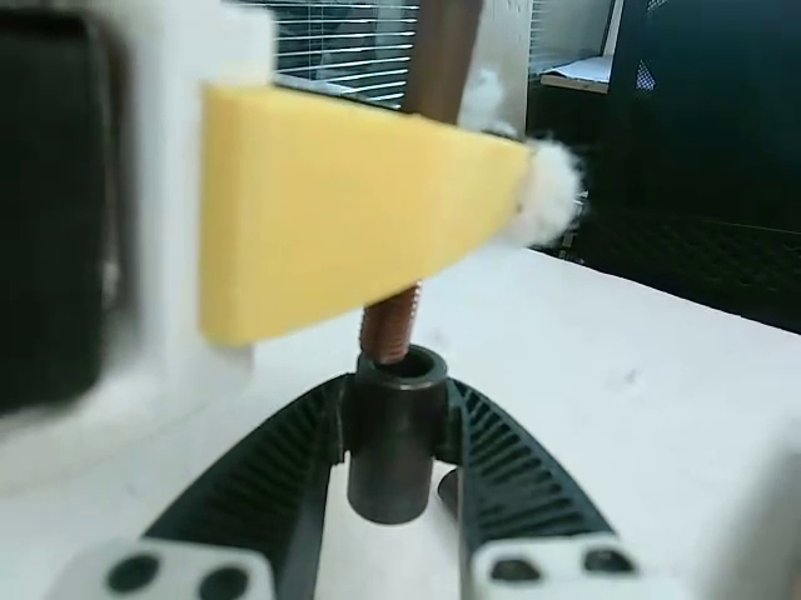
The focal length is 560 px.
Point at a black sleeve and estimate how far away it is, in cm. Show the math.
Position in the image: (397, 440)
Opposite edges: (370, 521), (409, 347)
Size in pixels = √((409 − 370)² + (521 − 347)²) = 178 px
Actual size ≈ 4.0 cm
Distance from the camera = focal length × actual size ÷ size in pixels = 560 × 4.0 ÷ 178 = 12.6 cm
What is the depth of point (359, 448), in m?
0.12
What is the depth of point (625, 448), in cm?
29.2
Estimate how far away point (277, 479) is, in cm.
9.3
